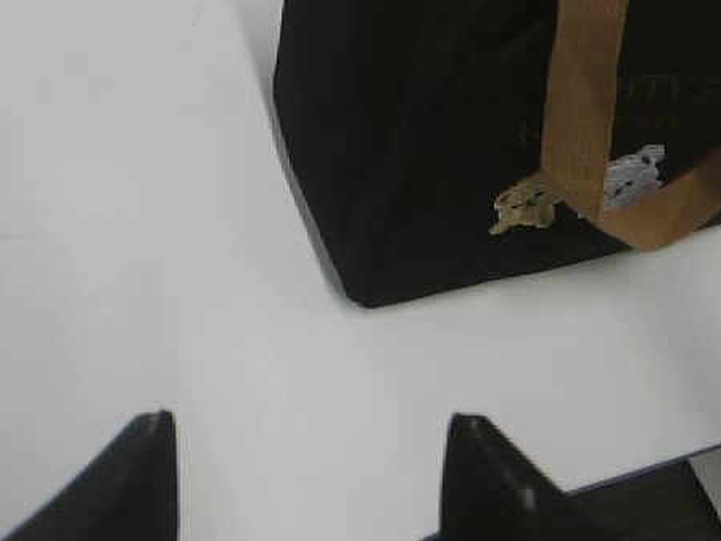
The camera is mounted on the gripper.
### Depth to the bag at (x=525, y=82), please.
Approximately 0.279 metres

### Up or down in the image to point at the bag?
Up

### Which side of the fingers is the bag on, and how far over?
0.076 metres right

